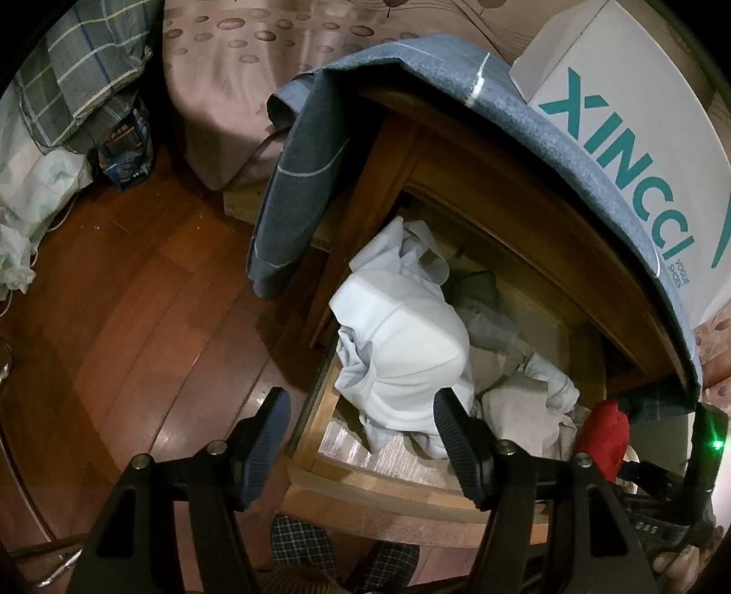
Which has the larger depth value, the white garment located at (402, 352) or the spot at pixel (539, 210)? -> It's the white garment located at (402, 352).
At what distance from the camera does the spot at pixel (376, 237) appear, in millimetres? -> Roughly 193 millimetres from the viewpoint.
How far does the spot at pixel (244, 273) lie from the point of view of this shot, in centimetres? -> Close to 53.7 centimetres.
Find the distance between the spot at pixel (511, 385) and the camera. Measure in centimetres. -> The spot at pixel (511, 385) sits about 23.9 centimetres away.
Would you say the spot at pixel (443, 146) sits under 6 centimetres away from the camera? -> No
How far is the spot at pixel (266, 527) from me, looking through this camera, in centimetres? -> Close to 36.7 centimetres.
